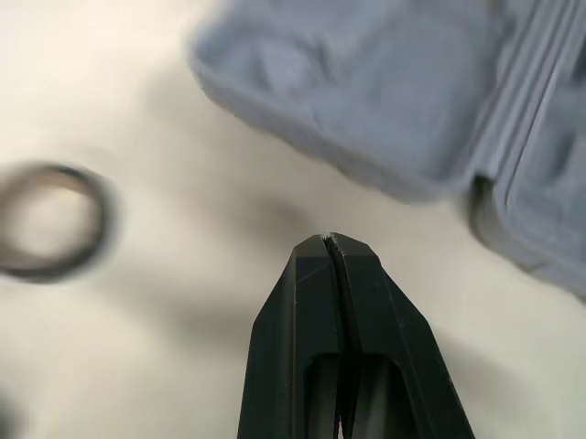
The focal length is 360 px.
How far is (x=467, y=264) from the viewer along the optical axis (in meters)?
0.131

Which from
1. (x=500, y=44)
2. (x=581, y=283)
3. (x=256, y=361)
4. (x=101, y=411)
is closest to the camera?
(x=256, y=361)

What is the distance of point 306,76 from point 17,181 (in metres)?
0.118

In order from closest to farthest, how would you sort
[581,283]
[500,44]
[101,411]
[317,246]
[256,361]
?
[256,361] < [317,246] < [101,411] < [581,283] < [500,44]

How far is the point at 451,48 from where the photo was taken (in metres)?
0.162

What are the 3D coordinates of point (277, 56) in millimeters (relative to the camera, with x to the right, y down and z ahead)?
(-6, -69, 151)

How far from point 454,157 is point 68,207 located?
14.5 cm

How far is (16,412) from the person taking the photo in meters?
0.105

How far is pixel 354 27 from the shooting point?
0.530 ft

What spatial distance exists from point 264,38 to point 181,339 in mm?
126

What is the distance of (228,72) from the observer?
14.6 centimetres

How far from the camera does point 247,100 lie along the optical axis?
0.136 metres

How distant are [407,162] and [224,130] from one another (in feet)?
0.241

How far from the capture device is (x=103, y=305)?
119 mm

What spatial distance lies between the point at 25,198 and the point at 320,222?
0.109 metres

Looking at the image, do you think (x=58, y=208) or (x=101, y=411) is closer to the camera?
(x=101, y=411)

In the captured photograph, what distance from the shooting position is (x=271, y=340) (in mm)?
61

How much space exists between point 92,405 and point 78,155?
0.294ft

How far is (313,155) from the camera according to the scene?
0.144 metres

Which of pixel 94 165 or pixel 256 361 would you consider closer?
pixel 256 361

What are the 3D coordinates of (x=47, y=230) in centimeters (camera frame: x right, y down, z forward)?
(-8.8, 0.4, 12.7)

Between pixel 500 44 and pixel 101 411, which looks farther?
pixel 500 44

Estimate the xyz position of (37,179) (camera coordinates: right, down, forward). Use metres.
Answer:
(-0.096, -0.014, 0.133)
